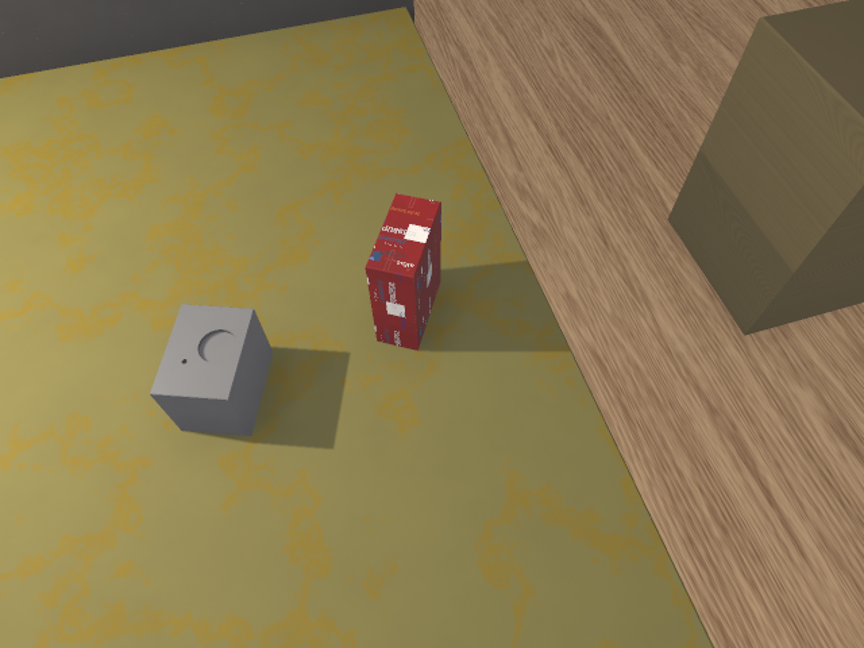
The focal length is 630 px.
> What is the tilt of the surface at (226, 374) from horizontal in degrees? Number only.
1
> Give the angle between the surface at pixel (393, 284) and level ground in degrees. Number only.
90
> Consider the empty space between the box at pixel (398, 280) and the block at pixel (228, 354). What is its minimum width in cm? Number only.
9.3
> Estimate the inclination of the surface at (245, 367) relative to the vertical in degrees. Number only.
1
